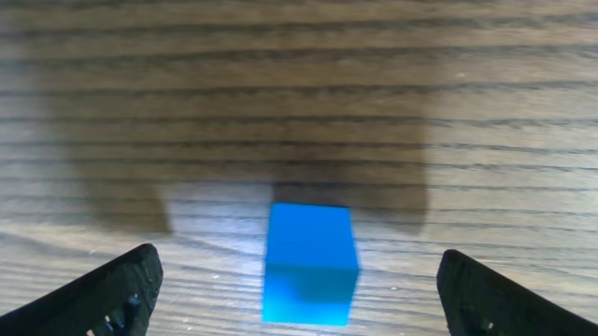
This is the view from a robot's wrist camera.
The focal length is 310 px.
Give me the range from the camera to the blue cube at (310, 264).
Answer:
around 3.2 inches
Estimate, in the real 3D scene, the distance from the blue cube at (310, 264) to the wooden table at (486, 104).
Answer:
around 2.7 inches
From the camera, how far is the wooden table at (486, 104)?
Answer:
around 3.4 inches
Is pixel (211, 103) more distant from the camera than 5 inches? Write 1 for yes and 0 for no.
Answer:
0
